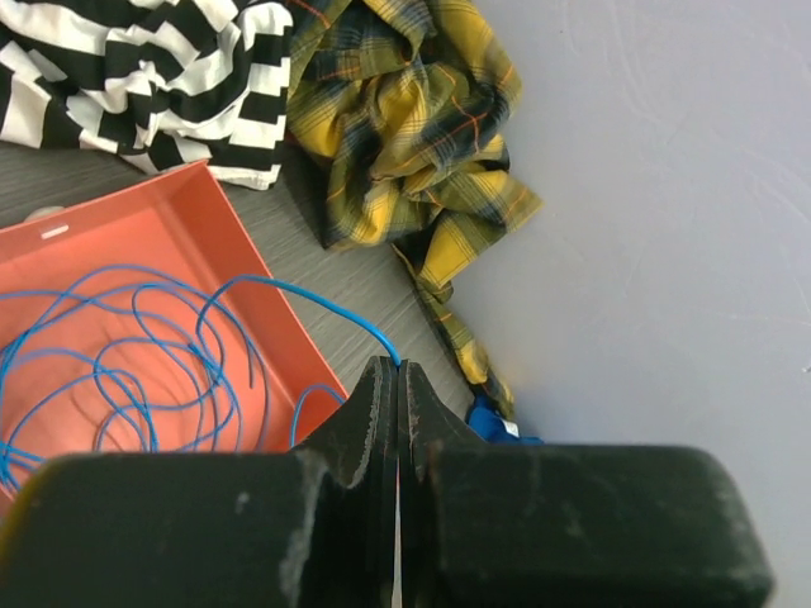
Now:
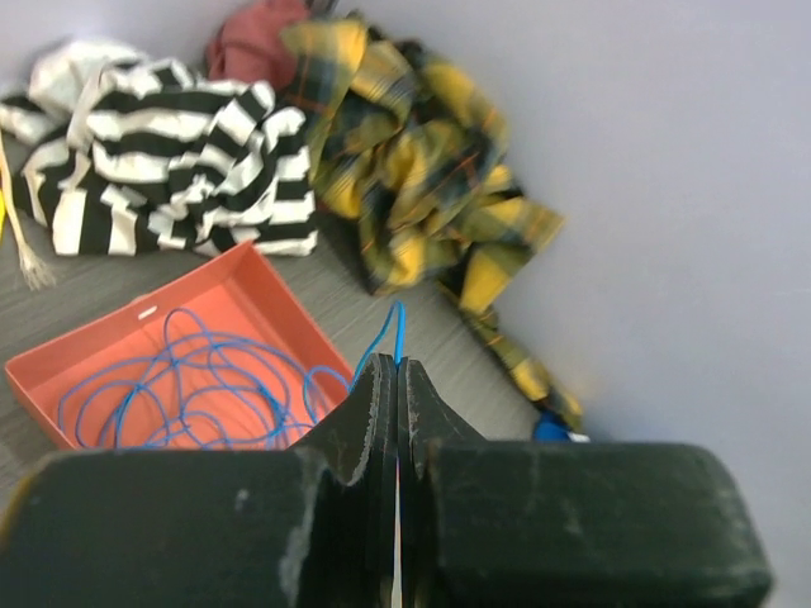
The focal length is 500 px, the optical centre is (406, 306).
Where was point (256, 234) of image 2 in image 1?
[208, 153]
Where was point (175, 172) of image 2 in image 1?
[116, 47]
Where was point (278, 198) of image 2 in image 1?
[243, 114]
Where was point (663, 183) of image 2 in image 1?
[654, 187]
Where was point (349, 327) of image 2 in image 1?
[298, 282]
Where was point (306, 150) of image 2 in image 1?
[288, 61]
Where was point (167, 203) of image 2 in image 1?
[100, 88]
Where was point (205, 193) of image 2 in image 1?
[154, 86]
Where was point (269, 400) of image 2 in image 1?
[201, 360]
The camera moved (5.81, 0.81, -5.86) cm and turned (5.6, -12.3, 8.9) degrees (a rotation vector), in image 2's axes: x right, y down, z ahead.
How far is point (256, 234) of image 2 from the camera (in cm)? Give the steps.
Match in image 1: (208, 153)
Lens distortion: small
With the camera's turn undone = (208, 153) rotated by (-5.6, 12.3, -8.9) degrees = (311, 234)
Shift in x = 311 - 256 = 55 px
Pixels from centre = 311 - 406 = -95 px
Depth = (focal length * move right - pixels from centre * move ahead) / shift = (500 * 5.81 - (-95) * (-5.86)) / 55 = (2905 - 556.7) / 55 = 2348.3 / 55 = 42.7 cm
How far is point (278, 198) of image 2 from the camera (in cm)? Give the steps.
Match in image 1: (243, 114)
Lens distortion: small
With the camera's turn undone = (243, 114) rotated by (-5.6, 12.3, -8.9) degrees = (337, 193)
Shift in x = 337 - 278 = 59 px
Pixels from centre = 337 - 406 = -69 px
Depth = (focal length * move right - pixels from centre * move ahead) / shift = (500 * 5.81 - (-69) * (-5.86)) / 59 = (2905 - 404.34) / 59 = 2500.66 / 59 = 42.4 cm
